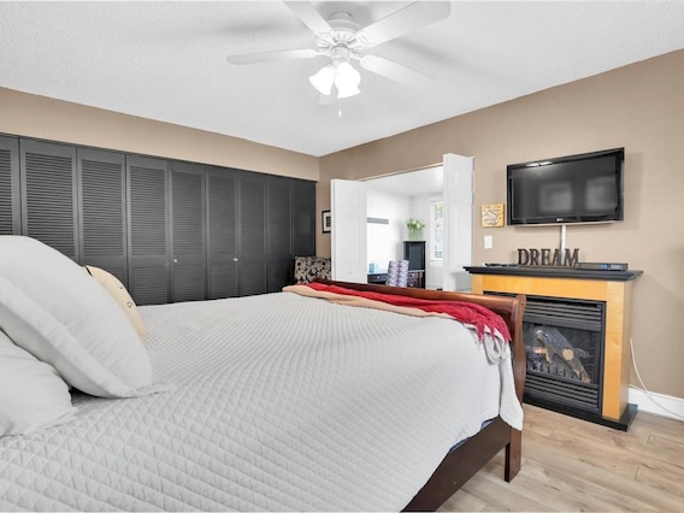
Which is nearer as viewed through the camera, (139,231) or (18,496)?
(18,496)

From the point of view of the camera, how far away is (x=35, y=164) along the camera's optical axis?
137 inches

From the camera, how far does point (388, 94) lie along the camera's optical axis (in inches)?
127

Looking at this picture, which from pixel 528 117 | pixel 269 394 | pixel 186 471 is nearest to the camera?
pixel 186 471

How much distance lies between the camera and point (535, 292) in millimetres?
2704

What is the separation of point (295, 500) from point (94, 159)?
405cm

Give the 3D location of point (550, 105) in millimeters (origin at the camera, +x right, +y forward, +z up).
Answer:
(1796, 3017, 1295)

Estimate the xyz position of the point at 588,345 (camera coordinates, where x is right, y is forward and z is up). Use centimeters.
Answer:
(178, 253, -64)

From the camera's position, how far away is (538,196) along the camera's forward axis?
302 cm

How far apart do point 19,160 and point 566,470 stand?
4.81 meters

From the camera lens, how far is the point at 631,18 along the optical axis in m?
2.10

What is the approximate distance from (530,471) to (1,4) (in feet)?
12.7

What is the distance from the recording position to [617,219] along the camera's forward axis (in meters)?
2.61

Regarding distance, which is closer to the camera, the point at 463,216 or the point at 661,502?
the point at 661,502

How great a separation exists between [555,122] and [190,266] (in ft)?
13.3

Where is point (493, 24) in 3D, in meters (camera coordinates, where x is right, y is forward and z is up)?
(0.94, 2.20, 1.44)

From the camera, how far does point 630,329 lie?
8.49 feet

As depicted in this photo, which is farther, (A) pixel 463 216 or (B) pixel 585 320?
(A) pixel 463 216

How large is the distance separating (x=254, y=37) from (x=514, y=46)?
176 cm

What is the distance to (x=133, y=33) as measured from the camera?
7.86 ft

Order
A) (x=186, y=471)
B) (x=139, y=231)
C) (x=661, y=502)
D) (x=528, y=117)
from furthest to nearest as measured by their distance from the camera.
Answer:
(x=139, y=231), (x=528, y=117), (x=661, y=502), (x=186, y=471)

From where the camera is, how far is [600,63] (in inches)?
102

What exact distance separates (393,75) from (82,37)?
6.77 feet
